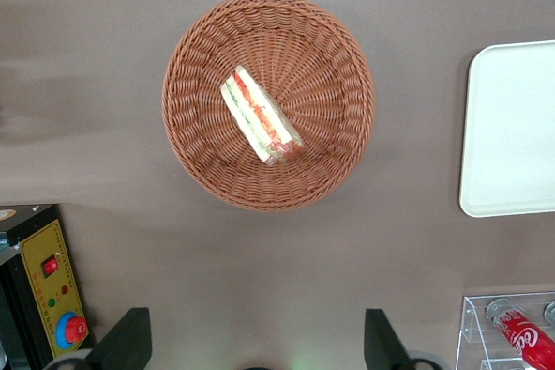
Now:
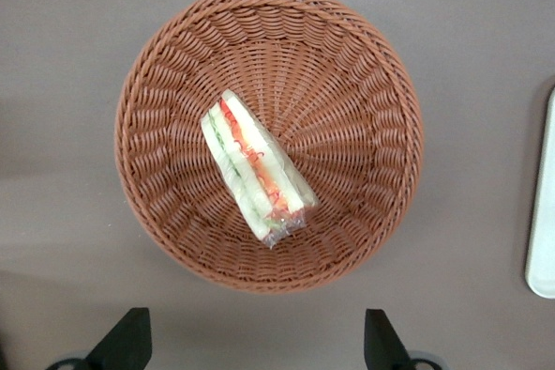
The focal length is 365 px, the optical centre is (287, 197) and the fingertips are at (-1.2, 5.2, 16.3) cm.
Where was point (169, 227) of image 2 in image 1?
[199, 164]
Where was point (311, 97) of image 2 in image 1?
[298, 69]
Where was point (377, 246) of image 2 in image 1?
[345, 175]
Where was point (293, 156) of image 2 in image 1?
[286, 112]
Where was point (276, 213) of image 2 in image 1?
[274, 144]
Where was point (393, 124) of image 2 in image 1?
[354, 87]
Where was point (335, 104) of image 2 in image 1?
[314, 74]
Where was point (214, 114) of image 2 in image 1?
[230, 82]
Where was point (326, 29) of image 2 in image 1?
[306, 22]
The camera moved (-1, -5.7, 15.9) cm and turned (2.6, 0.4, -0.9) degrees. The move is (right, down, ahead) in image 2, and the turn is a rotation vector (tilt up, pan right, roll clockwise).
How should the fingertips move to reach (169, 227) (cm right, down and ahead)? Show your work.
Same point in image 1: (199, 164)
Lens distortion: small
Corrected for the turn = (199, 164) rotated by (-2.6, -0.4, 0.9) degrees = (197, 179)
Shift in y = 179 - 227 = -48 px
Pixels from centre = 179 - 197 = -18 px
Depth = (focal length * move down - pixels from centre * move ahead) / shift = (365 * (-5.7) - (-18) * 15.9) / (-48) = (-2080.5 - (-286.2)) / (-48) = -1794.3 / (-48) = 37.4 cm
Right of the camera = (x - centre x) * depth / focal length = (169 - 287) * 37.4 / 365 = -12.1 cm
Down from the camera = (y - centre y) * depth / focal length = (227 - 197) * 37.4 / 365 = 3.1 cm
Offset = (right, down, depth) - fingertips = (-12.1, 3.1, 37.4) - (-1.2, 5.2, 16.3) = (-10.9, -2.1, 21.1) cm
Would the fingertips close on that exact spot? no
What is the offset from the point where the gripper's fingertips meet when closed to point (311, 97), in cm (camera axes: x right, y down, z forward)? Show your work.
Same point in image 1: (298, 69)
Lens distortion: small
Corrected for the turn = (298, 69) rotated by (-2.6, -0.4, 0.9) degrees = (297, 88)
Shift in x = 297 - 311 = -14 px
Pixels from centre = 297 - 287 = 10 px
Depth = (focal length * move right - pixels from centre * move ahead) / shift = (365 * (-1) - 10 * 15.9) / (-14) = (-365 - 159) / (-14) = -524 / (-14) = 37.4 cm
Right of the camera = (x - centre x) * depth / focal length = (311 - 287) * 37.4 / 365 = 2.5 cm
Down from the camera = (y - centre y) * depth / focal length = (97 - 197) * 37.4 / 365 = -10.2 cm
Offset = (right, down, depth) - fingertips = (2.5, -10.2, 37.4) - (-1.2, 5.2, 16.3) = (3.7, -15.4, 21.1) cm
Would the fingertips close on that exact spot? no
